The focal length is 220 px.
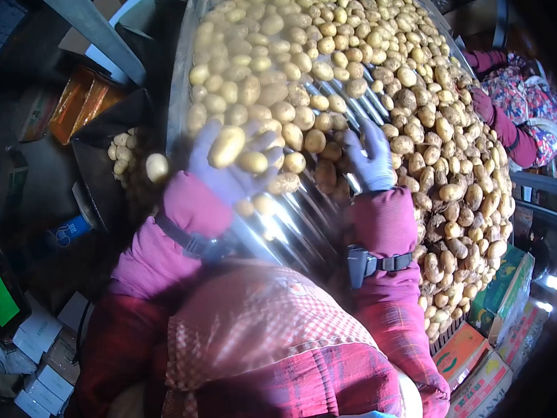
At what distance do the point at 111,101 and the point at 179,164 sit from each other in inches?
29.41

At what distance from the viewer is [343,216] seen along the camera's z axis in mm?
442

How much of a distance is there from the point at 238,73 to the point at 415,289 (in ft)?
1.524

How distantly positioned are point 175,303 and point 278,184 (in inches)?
9.87

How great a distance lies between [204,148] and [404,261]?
32.8cm

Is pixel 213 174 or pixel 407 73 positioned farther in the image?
pixel 407 73

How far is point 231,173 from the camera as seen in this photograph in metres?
0.282

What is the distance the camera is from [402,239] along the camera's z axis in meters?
0.274

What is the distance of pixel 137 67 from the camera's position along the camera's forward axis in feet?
1.298

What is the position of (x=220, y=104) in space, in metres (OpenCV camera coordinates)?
(-0.097, -0.182, 0.332)

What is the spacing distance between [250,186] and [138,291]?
207mm

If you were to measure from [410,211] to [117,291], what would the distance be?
413 mm

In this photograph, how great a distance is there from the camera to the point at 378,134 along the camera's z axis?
304 millimetres

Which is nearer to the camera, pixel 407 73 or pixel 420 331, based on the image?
pixel 420 331

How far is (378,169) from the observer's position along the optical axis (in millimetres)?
287

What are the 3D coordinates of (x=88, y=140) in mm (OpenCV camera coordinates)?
(-537, -201, 411)

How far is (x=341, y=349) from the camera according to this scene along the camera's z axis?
12.5cm

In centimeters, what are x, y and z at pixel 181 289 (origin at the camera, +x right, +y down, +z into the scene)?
(-12.6, 10.9, 25.0)

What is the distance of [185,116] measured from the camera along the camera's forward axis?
12.57 inches

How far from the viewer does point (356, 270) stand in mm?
302
